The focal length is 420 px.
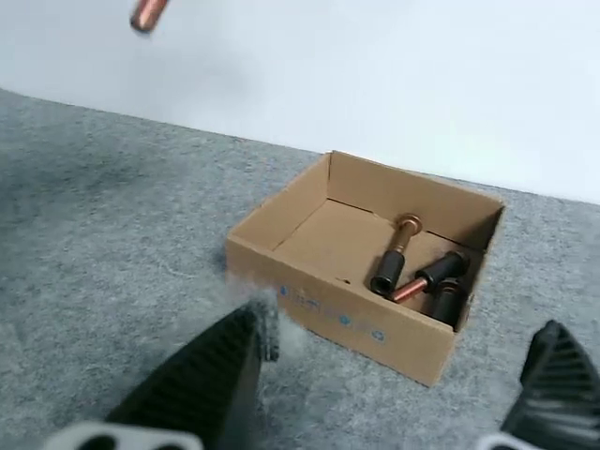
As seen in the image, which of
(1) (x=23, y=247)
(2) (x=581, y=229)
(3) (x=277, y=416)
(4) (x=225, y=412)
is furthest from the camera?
(2) (x=581, y=229)

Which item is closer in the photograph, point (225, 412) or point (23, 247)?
point (225, 412)

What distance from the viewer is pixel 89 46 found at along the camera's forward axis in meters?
0.528

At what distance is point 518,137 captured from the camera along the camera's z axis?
45.4 cm

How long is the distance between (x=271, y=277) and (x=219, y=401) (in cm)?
19.1

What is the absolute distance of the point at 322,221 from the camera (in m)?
0.386

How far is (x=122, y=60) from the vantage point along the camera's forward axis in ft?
1.713

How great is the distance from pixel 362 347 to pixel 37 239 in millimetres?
261

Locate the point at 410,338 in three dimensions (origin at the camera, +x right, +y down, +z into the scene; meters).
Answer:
(0.056, 0.065, 0.245)

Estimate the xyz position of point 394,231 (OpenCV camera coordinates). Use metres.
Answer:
(0.074, 0.005, 0.384)

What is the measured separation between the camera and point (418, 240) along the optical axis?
0.380m

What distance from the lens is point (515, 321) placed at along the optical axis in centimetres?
30.7

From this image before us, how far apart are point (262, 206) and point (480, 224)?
192 mm

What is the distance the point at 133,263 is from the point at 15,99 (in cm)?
39.4

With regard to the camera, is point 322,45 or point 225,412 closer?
point 225,412

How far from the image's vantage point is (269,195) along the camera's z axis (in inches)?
16.13

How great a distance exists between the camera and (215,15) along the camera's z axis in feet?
1.536
